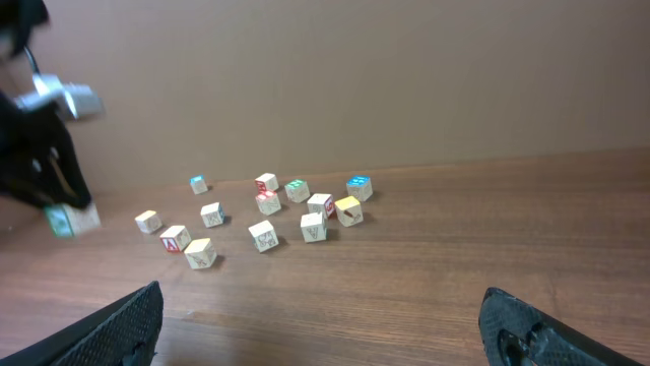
Input: distance camera the surface at column 117, row 54
[millimeters] Roughly is fine.
Output: 689
Input: What's nearer the camera in this picture, the surface at column 551, row 78 or the surface at column 92, row 195?
Output: surface at column 551, row 78
Input: Give an estimate of the distance between the surface at column 517, row 21 and the surface at column 551, row 78. [millimeters] Roughly is fine.
Output: 100
